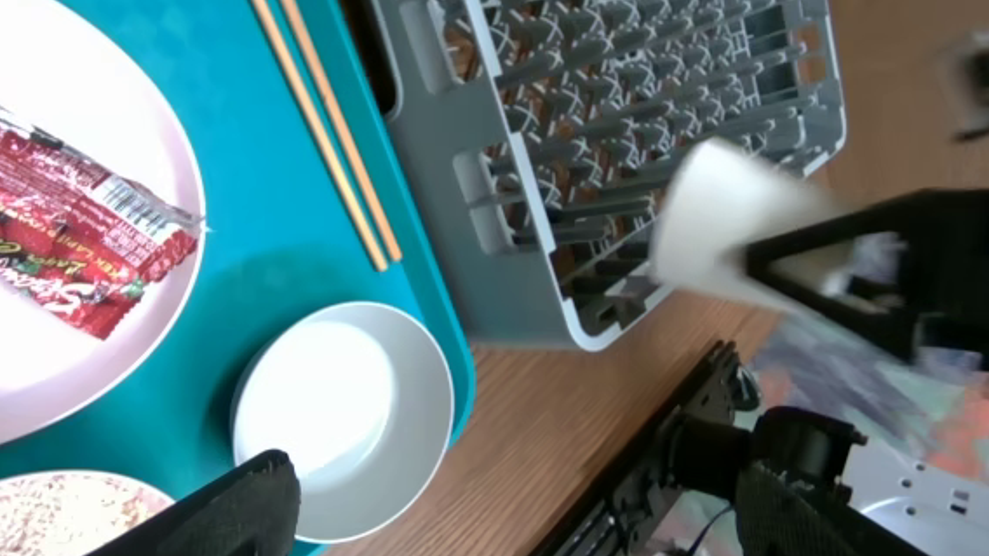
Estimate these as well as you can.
> Is the robot hand farther right than the plate seen at (44, 67)? Answer yes or no.
Yes
> To place the bowl seen at (342, 401) at the horizontal centre of the image, should we move it left or right?
right
> Direction in the image for moving the plate seen at (44, 67) to the bowl seen at (342, 401)? Answer up or down.
down
> If the gripper moves 40 centimeters forward, will its fingertips overshoot the plate seen at (44, 67)? Answer yes or no.
Yes
